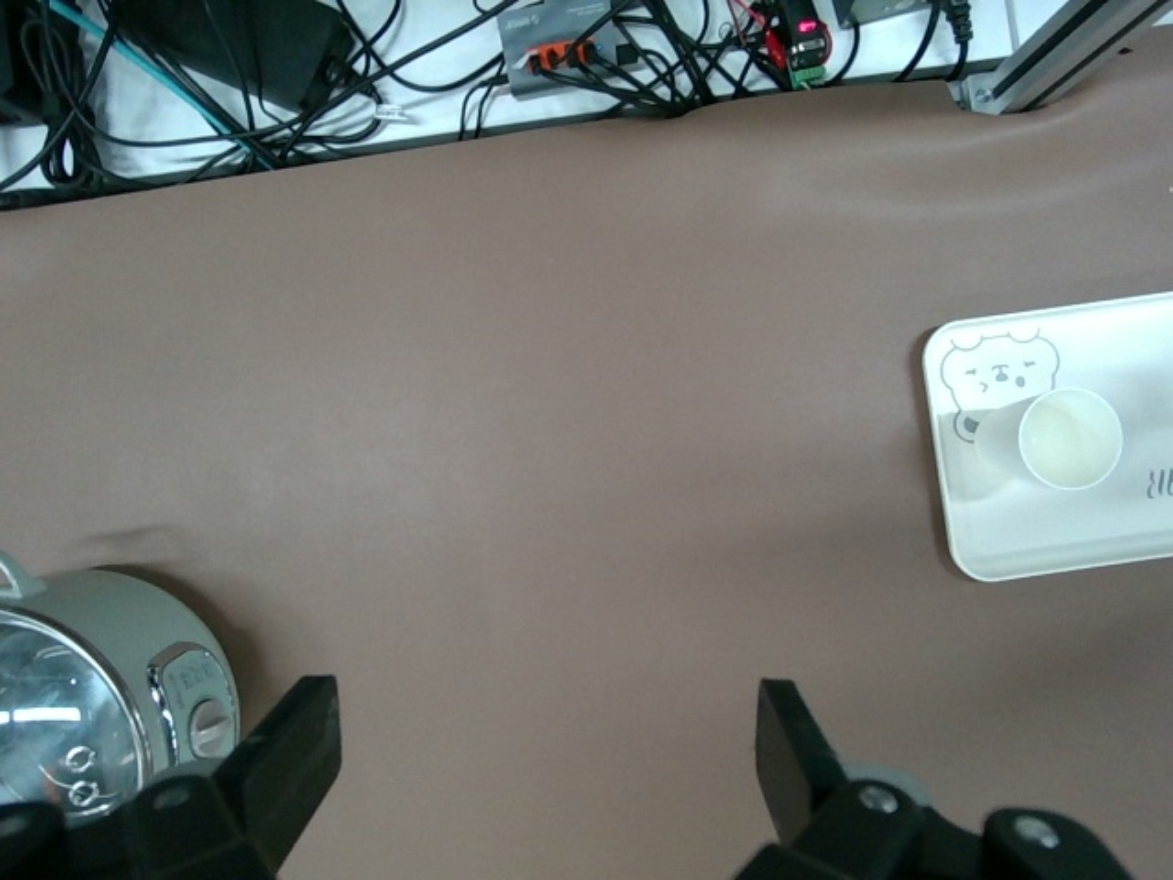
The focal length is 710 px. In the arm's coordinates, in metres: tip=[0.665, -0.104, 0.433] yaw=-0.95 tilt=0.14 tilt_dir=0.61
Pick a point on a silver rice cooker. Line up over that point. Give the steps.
Silver rice cooker: at (116, 679)
Spot straight below the gripper: (582, 551)
Error right in the image ~ -0.307 m
Error up in the image ~ -0.065 m
Image right, in the arm's axes = (cos(yaw), sin(yaw)) = (cos(-0.95), sin(-0.95)) = (0.582, -0.813)
Image up, in the arm's axes = (-sin(yaw), cos(yaw)) = (0.813, 0.582)
Move = error right * image right + error up * image up = -0.307 * (0.582, -0.813) + (-0.065) * (0.813, 0.582) = (-0.232, 0.212) m
New position = tip + move = (0.665, -0.104) + (-0.232, 0.212) = (0.433, 0.108) m
Length of the move = sqrt((-0.232)**2 + 0.212**2) = 0.314 m
Lined up before the move (within 0.02 m)? 0.314 >= 0.02, so no
